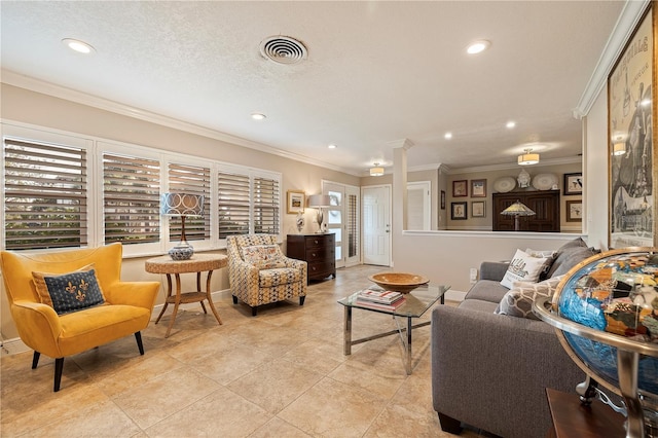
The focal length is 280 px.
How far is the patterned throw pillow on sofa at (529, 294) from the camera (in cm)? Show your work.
Edge pixels: (494, 311), (564, 274)
Physical size ≈ 38.3 cm
Apparent size = √((564 − 494)² + (311 − 274)²) = 79 px
Distance from the camera = focal length × physical size ÷ apparent size = 280 × 38.3 ÷ 79 = 135.7 cm
